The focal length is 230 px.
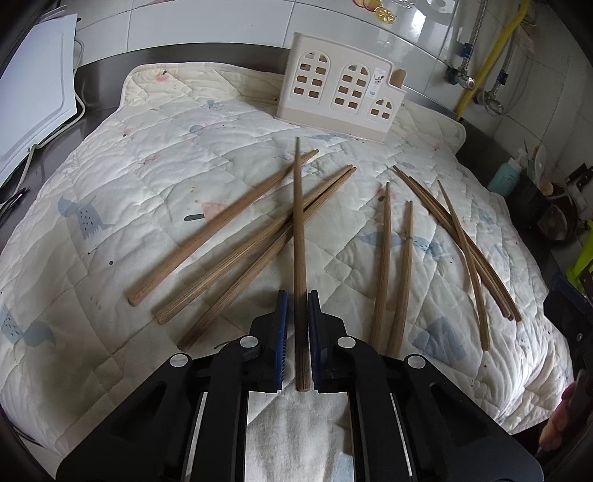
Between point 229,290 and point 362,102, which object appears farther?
point 362,102

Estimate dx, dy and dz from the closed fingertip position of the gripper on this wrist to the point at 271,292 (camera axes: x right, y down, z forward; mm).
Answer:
(-16, -4, -1)

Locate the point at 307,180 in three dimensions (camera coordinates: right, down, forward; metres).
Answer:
(0.007, -0.057, 0.213)

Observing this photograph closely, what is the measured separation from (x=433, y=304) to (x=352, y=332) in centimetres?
7.6

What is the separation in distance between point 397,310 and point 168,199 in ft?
0.61

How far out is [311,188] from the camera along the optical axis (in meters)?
0.21

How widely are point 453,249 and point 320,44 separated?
0.30m

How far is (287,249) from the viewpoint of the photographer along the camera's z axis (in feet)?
0.50

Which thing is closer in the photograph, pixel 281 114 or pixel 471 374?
pixel 471 374

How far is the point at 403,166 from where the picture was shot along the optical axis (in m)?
0.31

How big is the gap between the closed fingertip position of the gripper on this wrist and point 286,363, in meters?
0.04

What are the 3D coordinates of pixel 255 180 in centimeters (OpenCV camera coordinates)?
(-3.8, -5.2, 19.3)

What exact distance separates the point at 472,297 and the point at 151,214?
0.921 feet

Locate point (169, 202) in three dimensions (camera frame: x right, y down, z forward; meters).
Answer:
(-0.099, -0.029, 0.153)

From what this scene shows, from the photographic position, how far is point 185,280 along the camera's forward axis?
0.12m

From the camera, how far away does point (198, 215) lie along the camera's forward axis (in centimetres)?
15.2

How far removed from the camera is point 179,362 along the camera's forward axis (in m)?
0.06

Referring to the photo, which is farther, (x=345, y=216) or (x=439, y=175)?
(x=439, y=175)

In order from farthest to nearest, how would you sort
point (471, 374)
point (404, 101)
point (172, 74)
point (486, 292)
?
point (404, 101)
point (172, 74)
point (486, 292)
point (471, 374)

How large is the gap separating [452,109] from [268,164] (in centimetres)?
53.9

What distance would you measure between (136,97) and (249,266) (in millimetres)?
425

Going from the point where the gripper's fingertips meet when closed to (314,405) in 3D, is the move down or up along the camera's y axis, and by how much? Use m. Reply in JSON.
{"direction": "down", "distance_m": 0.047}

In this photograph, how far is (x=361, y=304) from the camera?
5.43 inches

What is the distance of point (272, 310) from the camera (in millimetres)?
123

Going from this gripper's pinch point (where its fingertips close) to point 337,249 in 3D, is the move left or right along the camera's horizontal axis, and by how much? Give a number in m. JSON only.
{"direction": "right", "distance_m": 0.027}

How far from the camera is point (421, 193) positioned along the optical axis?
0.25 meters

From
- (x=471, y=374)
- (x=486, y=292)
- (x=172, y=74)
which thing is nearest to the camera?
(x=471, y=374)
